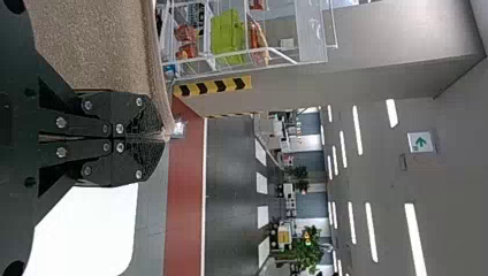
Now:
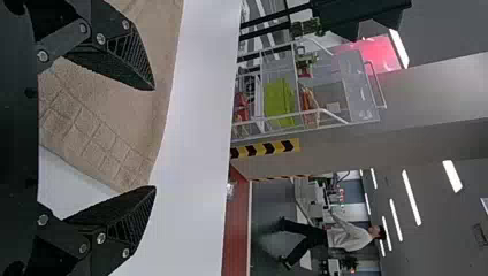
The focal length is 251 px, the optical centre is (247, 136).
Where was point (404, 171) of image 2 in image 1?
[354, 107]
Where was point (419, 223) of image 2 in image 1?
[361, 153]
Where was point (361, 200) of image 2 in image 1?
[317, 132]
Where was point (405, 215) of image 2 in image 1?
[351, 145]
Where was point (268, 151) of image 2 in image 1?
[220, 89]
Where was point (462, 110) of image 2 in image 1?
[405, 53]
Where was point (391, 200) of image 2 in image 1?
[342, 132]
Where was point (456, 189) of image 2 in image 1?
[392, 124]
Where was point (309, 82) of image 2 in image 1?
[262, 14]
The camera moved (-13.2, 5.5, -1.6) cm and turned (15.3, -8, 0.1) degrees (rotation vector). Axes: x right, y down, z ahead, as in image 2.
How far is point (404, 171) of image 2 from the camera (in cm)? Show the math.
Same point in image 1: (354, 107)
Lens distortion: small
Corrected for the turn = (354, 107) rotated by (-15.3, 8, -0.1) degrees = (399, 175)
Parallax in x = 399 - 404 = -5 px, too small to triangulate
Depth ≈ 590.7 cm
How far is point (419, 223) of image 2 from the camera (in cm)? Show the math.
Same point in image 1: (361, 153)
Lens distortion: small
Corrected for the turn = (361, 153) rotated by (-15.3, 8, -0.1) degrees = (415, 228)
Parallax in y = 228 - 223 = 5 px, too small to triangulate
Depth ≈ 537.8 cm
